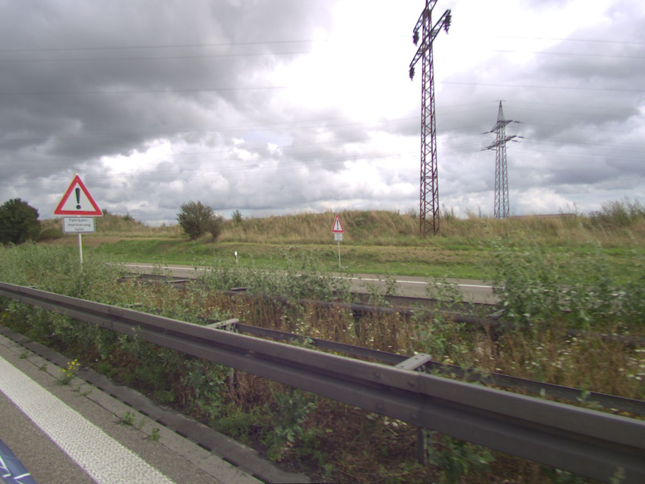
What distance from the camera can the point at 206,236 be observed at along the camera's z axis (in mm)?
36816

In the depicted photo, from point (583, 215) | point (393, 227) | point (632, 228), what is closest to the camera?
point (632, 228)

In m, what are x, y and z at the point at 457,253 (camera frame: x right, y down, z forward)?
(6.59, 0.54, 19.95)

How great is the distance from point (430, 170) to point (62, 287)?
22.6 m

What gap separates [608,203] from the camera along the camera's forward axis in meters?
24.9

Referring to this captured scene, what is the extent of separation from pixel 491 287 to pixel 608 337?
10.0m

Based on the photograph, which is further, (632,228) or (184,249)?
(184,249)

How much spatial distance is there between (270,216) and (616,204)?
2807 centimetres

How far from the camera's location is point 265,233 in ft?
122

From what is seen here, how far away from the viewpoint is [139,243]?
41.7m

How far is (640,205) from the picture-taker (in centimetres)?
2137

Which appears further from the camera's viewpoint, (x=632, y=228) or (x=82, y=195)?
(x=632, y=228)

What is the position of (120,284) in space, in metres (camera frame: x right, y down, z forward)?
(-4.46, 0.91, 8.75)

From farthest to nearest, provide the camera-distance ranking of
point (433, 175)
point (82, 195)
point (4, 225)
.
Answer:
point (4, 225), point (433, 175), point (82, 195)

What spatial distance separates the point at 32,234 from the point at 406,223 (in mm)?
69359

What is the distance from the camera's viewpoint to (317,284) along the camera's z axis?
212 inches

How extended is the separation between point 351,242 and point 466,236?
23.2 ft

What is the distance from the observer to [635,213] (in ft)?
69.7

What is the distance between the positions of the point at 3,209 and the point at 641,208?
315ft

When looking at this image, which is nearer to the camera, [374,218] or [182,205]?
[374,218]

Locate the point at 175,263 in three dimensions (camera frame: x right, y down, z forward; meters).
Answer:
(-10.85, 1.56, 29.29)

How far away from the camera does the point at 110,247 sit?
4526 centimetres

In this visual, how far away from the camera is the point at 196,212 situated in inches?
1407
